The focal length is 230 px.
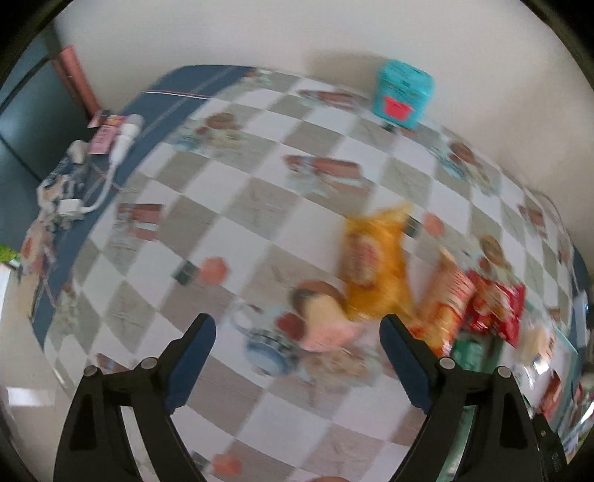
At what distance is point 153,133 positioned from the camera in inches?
11.45

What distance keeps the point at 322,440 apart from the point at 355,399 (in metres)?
0.051

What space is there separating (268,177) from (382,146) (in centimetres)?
16.0

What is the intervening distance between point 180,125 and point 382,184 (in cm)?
32.0

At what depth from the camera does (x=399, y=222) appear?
176 millimetres

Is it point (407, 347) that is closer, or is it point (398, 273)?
point (407, 347)

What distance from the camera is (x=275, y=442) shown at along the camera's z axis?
154 millimetres

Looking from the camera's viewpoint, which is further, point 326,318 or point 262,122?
point 262,122

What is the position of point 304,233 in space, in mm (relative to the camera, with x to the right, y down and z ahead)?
(8, -22, 223)

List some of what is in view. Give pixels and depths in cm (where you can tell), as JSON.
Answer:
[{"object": "orange pack", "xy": [447, 296], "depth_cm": 16.1}, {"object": "red bag", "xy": [495, 304]}, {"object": "yellow bag", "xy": [375, 259], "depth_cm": 16.4}, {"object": "teal tin", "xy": [402, 94], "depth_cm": 22.8}]

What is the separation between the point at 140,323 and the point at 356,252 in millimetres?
223

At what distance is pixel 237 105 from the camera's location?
0.304m

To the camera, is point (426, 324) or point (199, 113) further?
point (199, 113)

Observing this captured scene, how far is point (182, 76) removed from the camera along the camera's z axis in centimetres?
37.1

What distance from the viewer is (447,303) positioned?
158 mm

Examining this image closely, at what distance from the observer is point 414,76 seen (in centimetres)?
21.1

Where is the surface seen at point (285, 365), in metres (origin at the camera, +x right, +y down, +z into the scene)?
(-0.009, 0.095, 0.181)

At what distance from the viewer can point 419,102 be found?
227 mm
